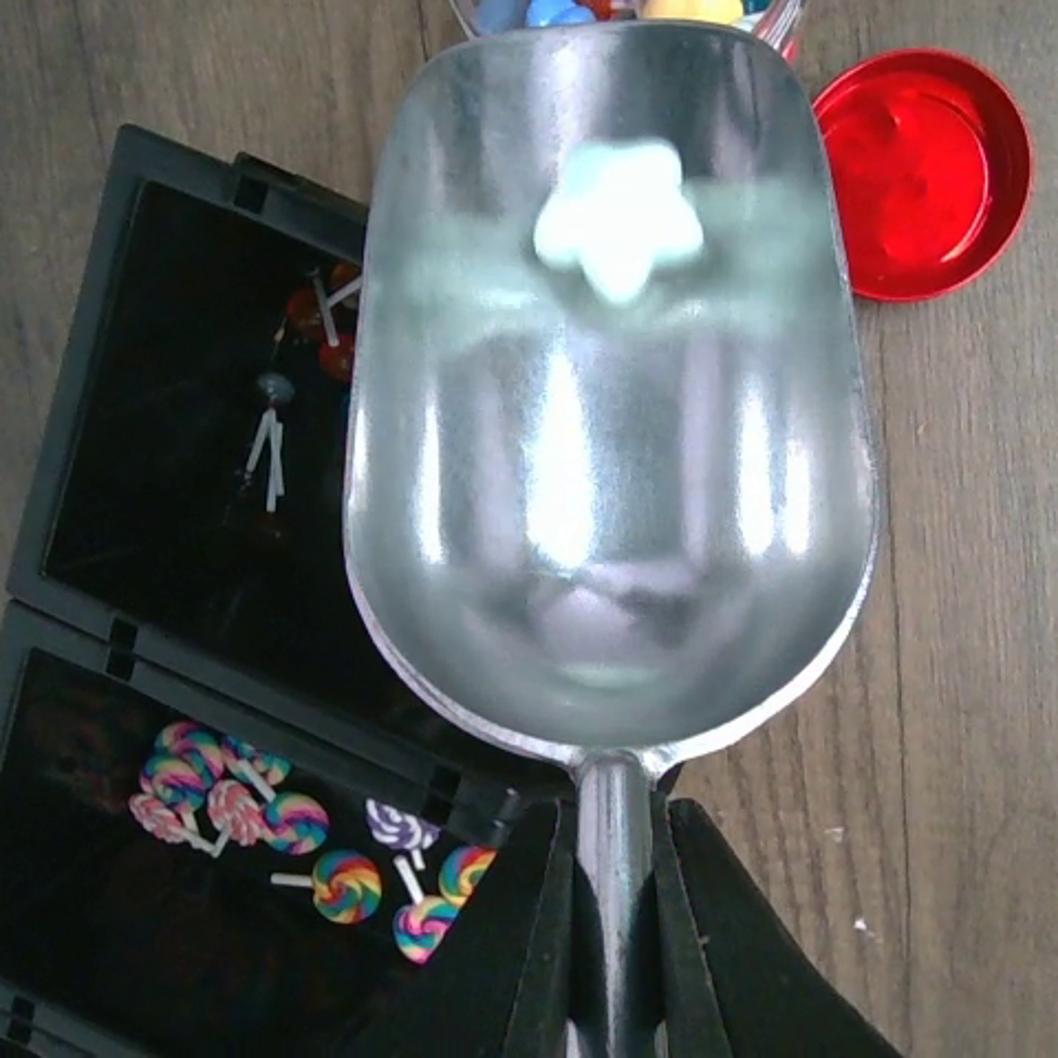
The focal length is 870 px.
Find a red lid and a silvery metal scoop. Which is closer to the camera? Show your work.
Red lid: at (926, 142), depth ≈ 24.0 cm
Silvery metal scoop: at (609, 523), depth ≈ 10.1 cm
Depths: 10.1 < 24.0
Closer: silvery metal scoop
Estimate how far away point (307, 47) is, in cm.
26.0
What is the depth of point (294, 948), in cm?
29.7
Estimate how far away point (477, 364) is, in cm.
10.3
